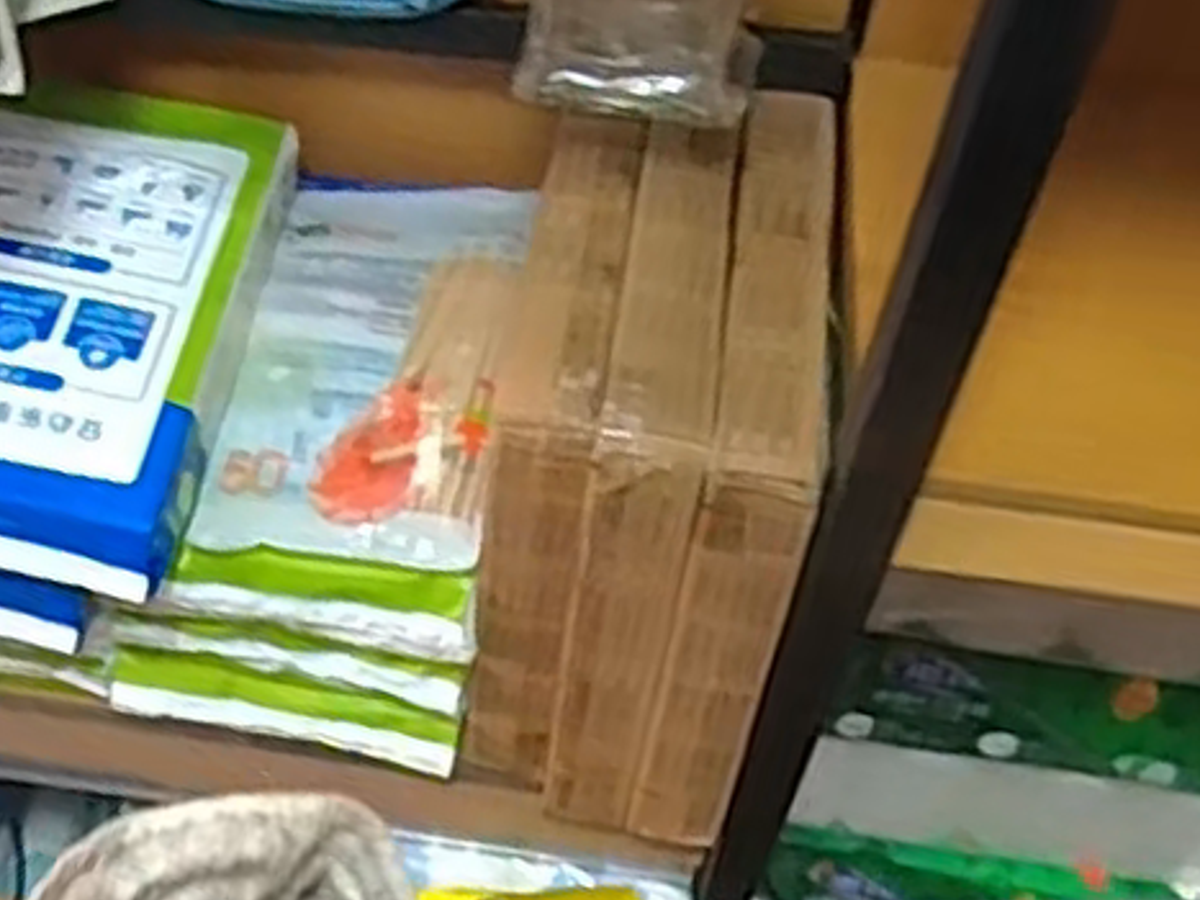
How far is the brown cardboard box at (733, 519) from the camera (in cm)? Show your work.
Edge pixels: (818, 100), (694, 848)
Actual size ≈ 40.2 cm
Size in the image = √((818 - 694)² + (848 - 100)²) = 758 px
Focal length ≈ 1580 px
Depth = focal length × actual size / size in the image = 1580 × 40.2 / 758 = 83.8 cm
